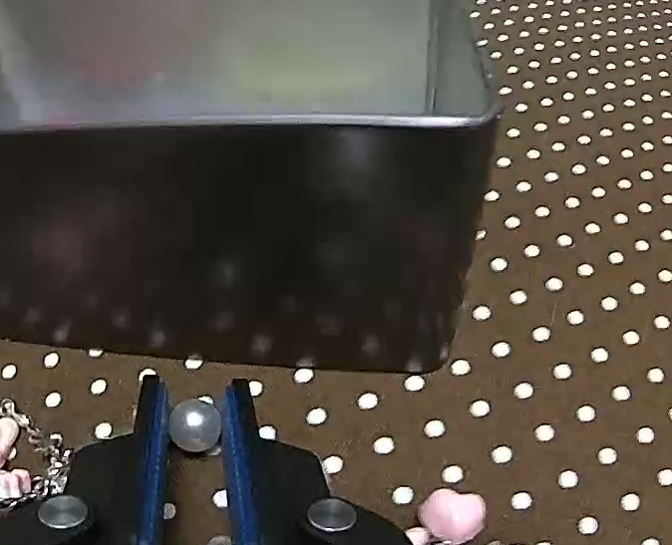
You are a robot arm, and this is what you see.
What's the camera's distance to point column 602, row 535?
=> 11.5 centimetres, roughly.
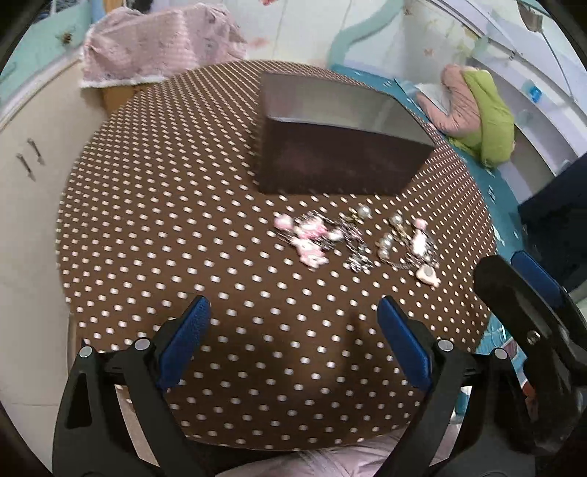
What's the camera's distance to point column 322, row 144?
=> 13.9 centimetres, roughly.
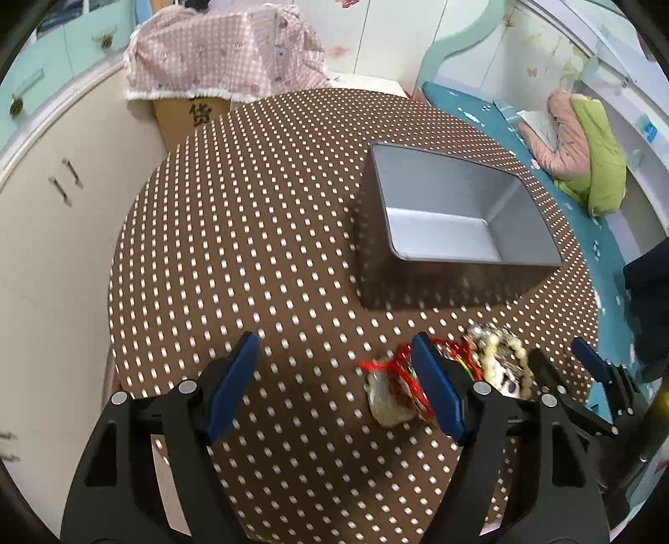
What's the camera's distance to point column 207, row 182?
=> 21.6 centimetres, roughly.
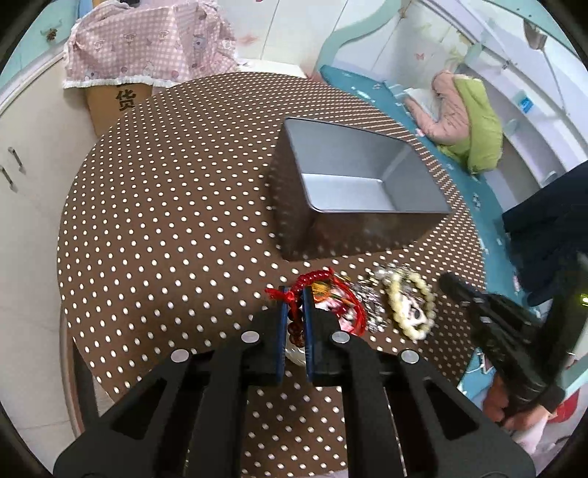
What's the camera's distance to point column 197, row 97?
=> 25.9 centimetres, roughly.
